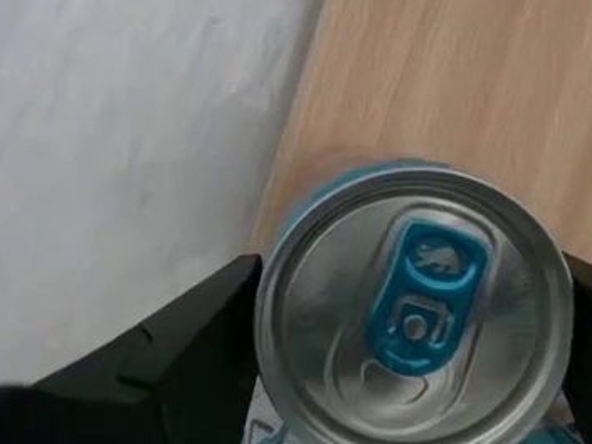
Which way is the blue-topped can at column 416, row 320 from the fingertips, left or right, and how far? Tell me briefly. Around 0.1 centimetres to the right.
